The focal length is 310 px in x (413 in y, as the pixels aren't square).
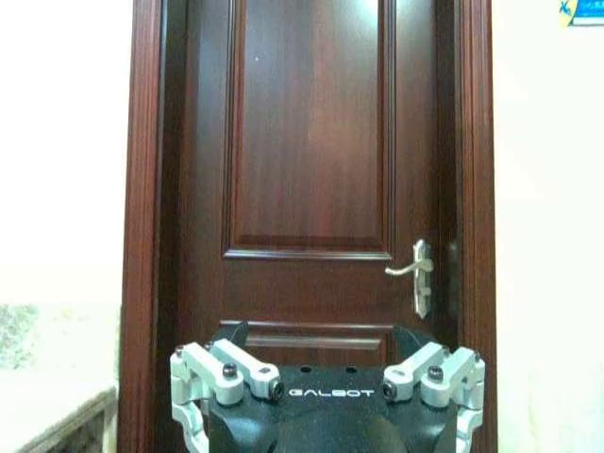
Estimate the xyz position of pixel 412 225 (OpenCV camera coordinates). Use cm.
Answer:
(26.5, -1.0, 78.0)

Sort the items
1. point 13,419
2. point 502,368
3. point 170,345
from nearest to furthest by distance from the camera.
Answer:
point 13,419 < point 502,368 < point 170,345

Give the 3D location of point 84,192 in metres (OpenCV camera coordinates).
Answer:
(-0.522, -0.067, 0.700)

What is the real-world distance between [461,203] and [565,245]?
24.1 centimetres

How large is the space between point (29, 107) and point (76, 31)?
174 millimetres

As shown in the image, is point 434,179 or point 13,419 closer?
point 13,419

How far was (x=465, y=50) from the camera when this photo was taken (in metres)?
0.690

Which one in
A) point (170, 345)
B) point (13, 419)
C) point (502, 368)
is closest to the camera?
point (13, 419)

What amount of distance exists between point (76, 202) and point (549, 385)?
3.632ft

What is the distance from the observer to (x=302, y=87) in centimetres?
80.3

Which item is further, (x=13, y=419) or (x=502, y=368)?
(x=502, y=368)

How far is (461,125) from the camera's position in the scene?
2.265 ft

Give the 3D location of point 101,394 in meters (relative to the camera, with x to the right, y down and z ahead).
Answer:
(-0.419, 0.249, 0.607)

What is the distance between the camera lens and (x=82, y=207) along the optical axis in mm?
698

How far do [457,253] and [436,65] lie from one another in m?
0.377

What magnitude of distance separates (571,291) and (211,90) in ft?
3.047

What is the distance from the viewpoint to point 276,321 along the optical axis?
77.3cm

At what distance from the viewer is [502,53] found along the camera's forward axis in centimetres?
70.2

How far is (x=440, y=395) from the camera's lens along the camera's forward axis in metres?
0.128

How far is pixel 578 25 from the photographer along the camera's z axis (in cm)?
70.4

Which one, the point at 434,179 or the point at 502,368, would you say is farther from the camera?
the point at 434,179

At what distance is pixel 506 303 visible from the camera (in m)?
0.675

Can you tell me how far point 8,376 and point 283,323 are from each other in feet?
1.934
